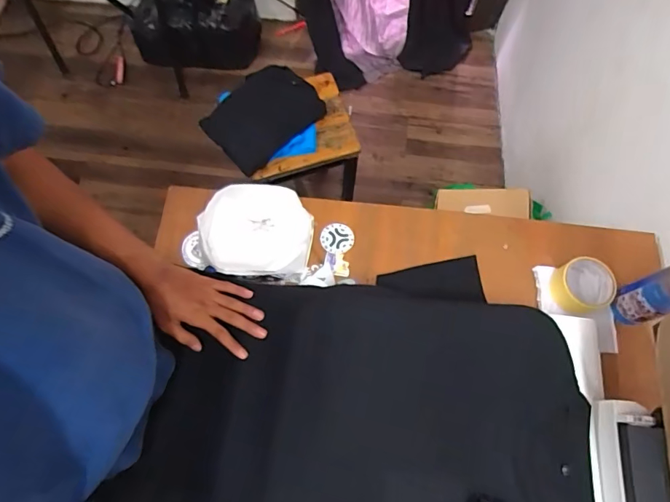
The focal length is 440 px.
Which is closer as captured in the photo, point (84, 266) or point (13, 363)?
point (13, 363)

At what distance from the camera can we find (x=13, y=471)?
12.81 inches

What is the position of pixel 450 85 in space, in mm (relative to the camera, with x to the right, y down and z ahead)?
(519, -745, 1977)

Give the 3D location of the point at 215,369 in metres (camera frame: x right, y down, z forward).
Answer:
(-0.188, 0.188, 0.693)

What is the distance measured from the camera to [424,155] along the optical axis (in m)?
1.794

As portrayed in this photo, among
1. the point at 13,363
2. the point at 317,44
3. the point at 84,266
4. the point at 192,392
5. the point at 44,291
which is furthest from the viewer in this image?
the point at 317,44

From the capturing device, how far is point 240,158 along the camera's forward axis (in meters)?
1.134

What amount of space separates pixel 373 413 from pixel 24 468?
42.6 centimetres

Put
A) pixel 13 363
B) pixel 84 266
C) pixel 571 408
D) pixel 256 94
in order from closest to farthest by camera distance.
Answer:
pixel 13 363, pixel 84 266, pixel 571 408, pixel 256 94

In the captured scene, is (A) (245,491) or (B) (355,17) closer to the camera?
(A) (245,491)

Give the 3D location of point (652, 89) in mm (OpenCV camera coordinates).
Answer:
(980, -500, 1355)

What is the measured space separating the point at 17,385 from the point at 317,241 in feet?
1.694

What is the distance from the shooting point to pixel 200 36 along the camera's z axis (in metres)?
1.738

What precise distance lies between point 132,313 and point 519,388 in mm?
512

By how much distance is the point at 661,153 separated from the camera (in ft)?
4.700

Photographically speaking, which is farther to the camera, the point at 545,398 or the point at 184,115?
the point at 184,115

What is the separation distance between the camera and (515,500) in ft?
1.843

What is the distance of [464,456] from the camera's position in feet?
1.937

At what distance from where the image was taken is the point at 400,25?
187.0cm

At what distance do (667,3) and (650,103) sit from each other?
0.293m

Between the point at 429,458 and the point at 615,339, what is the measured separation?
1.251 feet

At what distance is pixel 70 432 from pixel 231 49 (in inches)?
66.26

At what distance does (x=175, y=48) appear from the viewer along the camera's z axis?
1.838 meters
